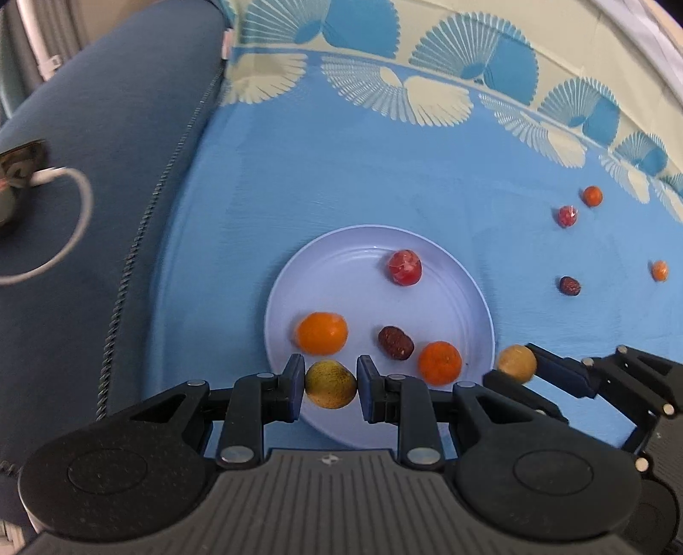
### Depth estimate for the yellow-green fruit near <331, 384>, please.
Measured from the camera, the yellow-green fruit near <331, 384> is 5.0 inches away.

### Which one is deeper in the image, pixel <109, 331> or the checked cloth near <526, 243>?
This photo doesn't show any checked cloth.

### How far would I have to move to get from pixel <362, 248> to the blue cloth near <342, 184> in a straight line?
Straight-line distance, pixel <362, 248> to the blue cloth near <342, 184>: 3.8 inches.

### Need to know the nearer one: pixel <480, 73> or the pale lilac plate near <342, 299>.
In this photo, of pixel <480, 73> and the pale lilac plate near <342, 299>, the one closer to the camera is the pale lilac plate near <342, 299>.

